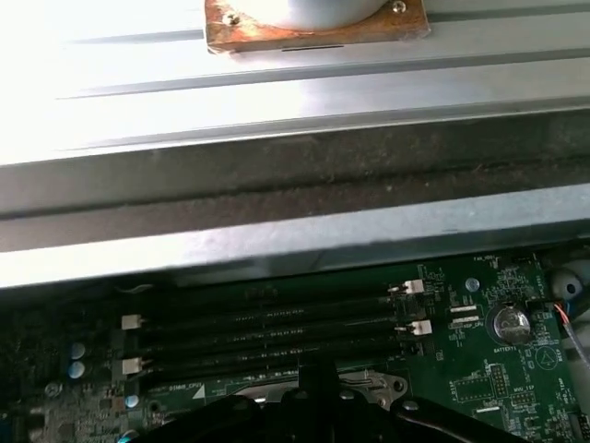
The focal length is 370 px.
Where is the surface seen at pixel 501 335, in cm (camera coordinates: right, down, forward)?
(11.1, 5.9, 19.4)

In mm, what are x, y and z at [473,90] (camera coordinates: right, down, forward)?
(126, -96, 256)

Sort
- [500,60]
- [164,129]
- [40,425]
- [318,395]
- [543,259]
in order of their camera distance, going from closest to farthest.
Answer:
[318,395]
[40,425]
[543,259]
[164,129]
[500,60]

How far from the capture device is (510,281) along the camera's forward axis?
0.21m

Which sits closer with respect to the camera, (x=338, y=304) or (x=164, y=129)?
(x=338, y=304)

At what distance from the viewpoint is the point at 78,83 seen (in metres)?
0.25

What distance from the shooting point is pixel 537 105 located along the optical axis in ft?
0.84

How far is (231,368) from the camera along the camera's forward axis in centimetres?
18.8

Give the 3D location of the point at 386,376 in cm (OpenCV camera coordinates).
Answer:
(4.8, 7.9, 19.0)

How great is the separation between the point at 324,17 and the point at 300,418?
9.57 inches

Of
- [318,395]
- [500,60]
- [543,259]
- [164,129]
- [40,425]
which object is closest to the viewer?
[318,395]

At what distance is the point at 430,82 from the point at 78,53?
248 mm

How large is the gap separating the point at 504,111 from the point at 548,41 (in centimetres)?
7.2

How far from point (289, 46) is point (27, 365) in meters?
0.25

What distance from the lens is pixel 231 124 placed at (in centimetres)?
24.3

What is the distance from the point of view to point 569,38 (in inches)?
10.65

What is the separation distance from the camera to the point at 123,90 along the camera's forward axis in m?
0.25

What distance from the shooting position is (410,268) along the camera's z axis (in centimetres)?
20.6

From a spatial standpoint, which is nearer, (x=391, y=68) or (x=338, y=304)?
(x=338, y=304)

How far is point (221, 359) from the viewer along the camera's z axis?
0.619ft

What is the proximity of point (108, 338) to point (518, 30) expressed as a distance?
0.34 metres

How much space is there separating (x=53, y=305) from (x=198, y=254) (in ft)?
0.61
